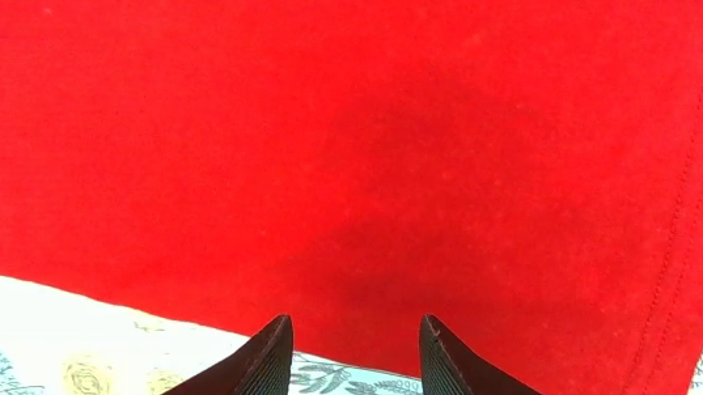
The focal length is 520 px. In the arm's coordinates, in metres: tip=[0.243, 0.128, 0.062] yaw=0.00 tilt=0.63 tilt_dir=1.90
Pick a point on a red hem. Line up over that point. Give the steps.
Red hem: pixel (663, 294)
Spot straight below the gripper: (386, 274)
Gap right in the image ≈ 0.097 m
Gap up in the image ≈ -0.001 m
Image right, in the arm's axes = (cos(yaw), sin(yaw)) = (cos(0.00), sin(0.00)) = (1.000, 0.000)
Image up, in the arm's axes = (-sin(yaw), cos(yaw)) = (0.000, 1.000)
Move = gap right · image right + gap up · image up = 0.097 · (1.000, 0.000) + (-0.001) · (0.000, 1.000) = (0.097, -0.001) m
Goal = tip + move = (0.243, 0.128) + (0.097, -0.001) = (0.340, 0.127) m
Length of the move = √(0.097² + (-0.001)²) = 0.097 m
Lined up before the move (within 0.02 m)? 0.097 ≥ 0.02, so no
